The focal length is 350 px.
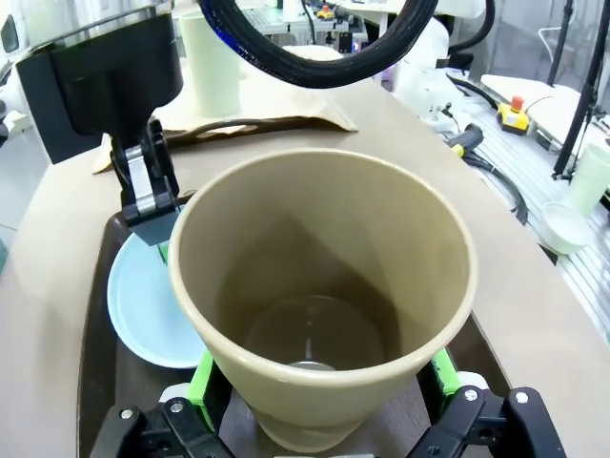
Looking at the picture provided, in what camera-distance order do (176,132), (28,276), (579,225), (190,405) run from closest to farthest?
(190,405) < (28,276) < (176,132) < (579,225)

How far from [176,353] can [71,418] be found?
109 mm

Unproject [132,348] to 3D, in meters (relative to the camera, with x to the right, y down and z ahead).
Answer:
(-0.105, 0.070, 0.187)

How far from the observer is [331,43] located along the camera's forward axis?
7.043 feet

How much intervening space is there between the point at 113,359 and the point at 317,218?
0.203 metres

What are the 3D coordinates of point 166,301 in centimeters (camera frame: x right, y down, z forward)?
(-10.1, 5.0, 24.1)

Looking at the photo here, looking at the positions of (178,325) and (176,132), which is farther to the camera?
(176,132)

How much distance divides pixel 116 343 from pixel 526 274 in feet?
1.249

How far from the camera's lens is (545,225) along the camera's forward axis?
1.642 feet

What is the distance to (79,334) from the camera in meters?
0.245

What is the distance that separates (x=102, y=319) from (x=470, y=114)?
0.998 metres

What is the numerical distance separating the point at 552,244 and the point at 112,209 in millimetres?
669

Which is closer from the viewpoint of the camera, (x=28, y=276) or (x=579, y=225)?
(x=28, y=276)

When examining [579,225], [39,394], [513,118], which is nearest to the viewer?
[39,394]

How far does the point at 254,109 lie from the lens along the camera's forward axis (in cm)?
51.0

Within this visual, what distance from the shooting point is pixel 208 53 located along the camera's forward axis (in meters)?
0.409

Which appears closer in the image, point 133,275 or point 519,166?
point 133,275

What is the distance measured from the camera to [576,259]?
49.6 cm

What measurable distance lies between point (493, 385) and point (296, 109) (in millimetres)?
439

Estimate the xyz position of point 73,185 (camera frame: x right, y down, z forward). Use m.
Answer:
(-0.308, -0.066, 0.393)

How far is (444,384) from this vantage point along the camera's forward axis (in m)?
0.096

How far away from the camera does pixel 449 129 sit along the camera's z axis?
769 mm

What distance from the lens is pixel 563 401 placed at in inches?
7.91
